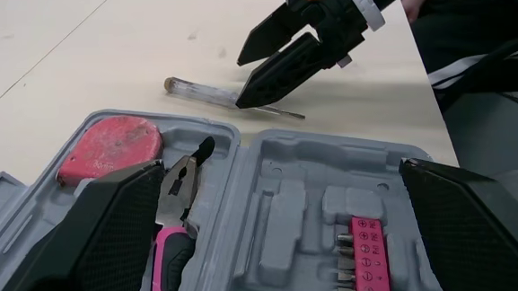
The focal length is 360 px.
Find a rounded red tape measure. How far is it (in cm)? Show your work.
Location: (109, 145)
Edges: (63, 161), (158, 129)
Apparent size = sqrt((158 - 63)**2 + (161 - 129)**2) = 100 px
Physical size ~ 6.5 cm
Depth = focal length * physical size / apparent size = 360 * 6.5 / 100 = 23.4 cm
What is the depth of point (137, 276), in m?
0.080
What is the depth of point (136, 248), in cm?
8.0
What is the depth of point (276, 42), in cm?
30.4
